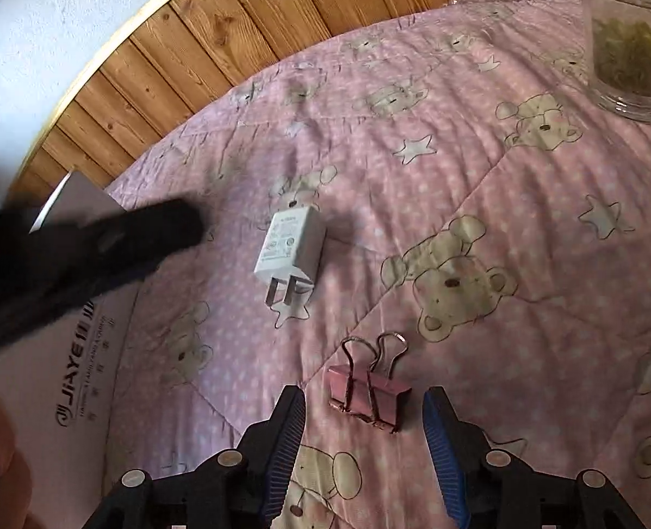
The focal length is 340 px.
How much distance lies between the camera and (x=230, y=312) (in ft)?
0.664

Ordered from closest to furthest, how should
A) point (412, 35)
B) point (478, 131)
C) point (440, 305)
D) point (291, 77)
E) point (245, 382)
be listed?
point (440, 305) < point (245, 382) < point (478, 131) < point (412, 35) < point (291, 77)

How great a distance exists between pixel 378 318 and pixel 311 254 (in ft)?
0.174

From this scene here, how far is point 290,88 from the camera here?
36.8 centimetres

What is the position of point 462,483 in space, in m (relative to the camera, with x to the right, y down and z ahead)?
(0.032, 0.052, 0.062)

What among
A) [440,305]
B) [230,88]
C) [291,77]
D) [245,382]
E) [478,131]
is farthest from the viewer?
[230,88]

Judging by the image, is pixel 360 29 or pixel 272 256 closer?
pixel 272 256

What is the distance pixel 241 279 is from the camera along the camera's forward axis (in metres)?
0.213

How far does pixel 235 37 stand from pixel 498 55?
0.384 metres

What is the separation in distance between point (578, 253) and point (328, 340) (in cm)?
12.6

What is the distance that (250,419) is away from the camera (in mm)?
154

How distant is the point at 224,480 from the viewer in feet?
0.213

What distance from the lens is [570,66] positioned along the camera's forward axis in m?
0.190

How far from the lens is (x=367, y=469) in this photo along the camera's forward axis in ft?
0.379

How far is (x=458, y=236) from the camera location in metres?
0.155

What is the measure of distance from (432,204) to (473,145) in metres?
0.055

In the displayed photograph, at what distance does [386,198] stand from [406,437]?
13.1cm

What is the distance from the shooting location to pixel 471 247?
148 millimetres

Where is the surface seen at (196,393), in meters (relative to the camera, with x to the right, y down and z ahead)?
(-0.080, 0.075, 0.181)

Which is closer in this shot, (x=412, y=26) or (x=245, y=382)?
(x=245, y=382)

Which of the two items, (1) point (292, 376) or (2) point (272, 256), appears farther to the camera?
(2) point (272, 256)

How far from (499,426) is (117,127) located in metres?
0.728

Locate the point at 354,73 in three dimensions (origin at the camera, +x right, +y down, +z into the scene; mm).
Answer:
(25, -207, 319)
